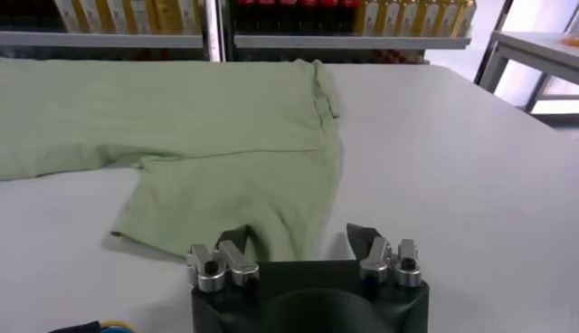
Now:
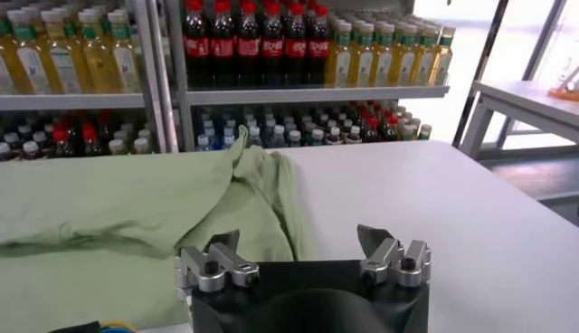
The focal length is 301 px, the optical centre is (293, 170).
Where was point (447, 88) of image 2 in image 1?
[469, 40]
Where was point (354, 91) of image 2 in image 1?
[380, 40]
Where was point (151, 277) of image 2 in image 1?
[242, 110]
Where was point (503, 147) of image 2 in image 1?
[532, 112]
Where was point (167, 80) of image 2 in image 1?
[221, 23]
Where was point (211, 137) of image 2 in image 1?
hidden
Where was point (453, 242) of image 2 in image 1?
[428, 111]
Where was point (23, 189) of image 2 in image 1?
[153, 73]
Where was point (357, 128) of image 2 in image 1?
hidden
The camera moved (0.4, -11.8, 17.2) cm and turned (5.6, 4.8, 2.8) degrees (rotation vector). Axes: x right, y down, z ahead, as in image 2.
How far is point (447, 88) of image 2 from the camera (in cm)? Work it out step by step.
In image 1: (469, 40)
Lens distortion: small
Without the rotation = (469, 40) rotated by (-5.6, -4.8, -2.8) degrees = (426, 71)
Disparity in x = 426 - 447 = -21 px
Pixels from centre = 426 - 293 = 133 px
Depth = (focal length · move right - pixels from centre · move ahead) / disparity = (301 · 0.4 - 133 · 17.2) / (-21) = (120.4 - 2287.6) / (-21) = -2167.2 / (-21) = 103.2 cm
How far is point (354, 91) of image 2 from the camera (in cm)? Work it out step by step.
In image 1: (380, 40)
Lens distortion: small
Without the rotation = (380, 40) rotated by (-5.6, -4.8, -2.8) degrees = (345, 72)
Disparity in y = 72 - 91 = -19 px
Pixels from centre = 72 - 170 = -98 px
Depth = (focal length · move down - pixels from centre · move ahead) / disparity = (301 · (-11.8) - (-98) · 17.2) / (-19) = (-3551.8 - (-1685.6)) / (-19) = -1866.2 / (-19) = 98.2 cm
